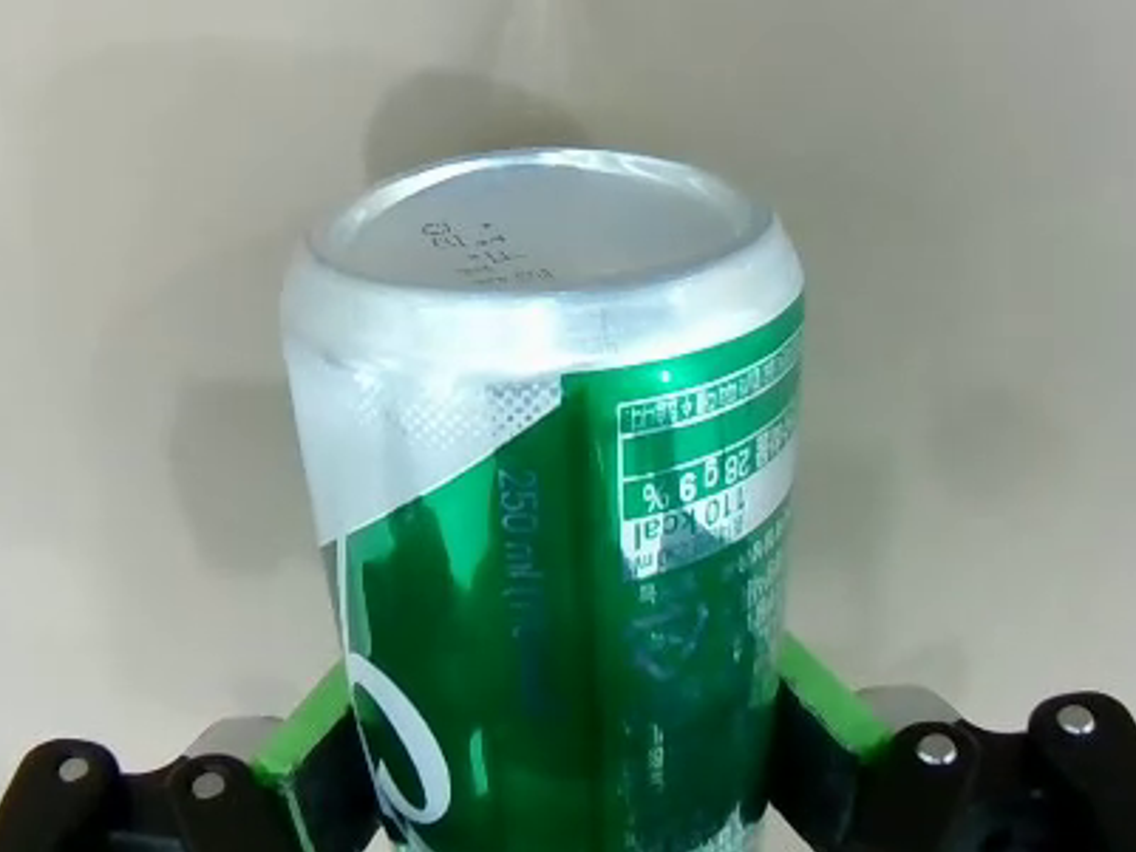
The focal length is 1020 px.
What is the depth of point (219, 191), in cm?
13.1
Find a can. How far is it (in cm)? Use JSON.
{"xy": [548, 341], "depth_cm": 7.6}
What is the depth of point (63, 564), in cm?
16.9
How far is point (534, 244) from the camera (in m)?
0.085
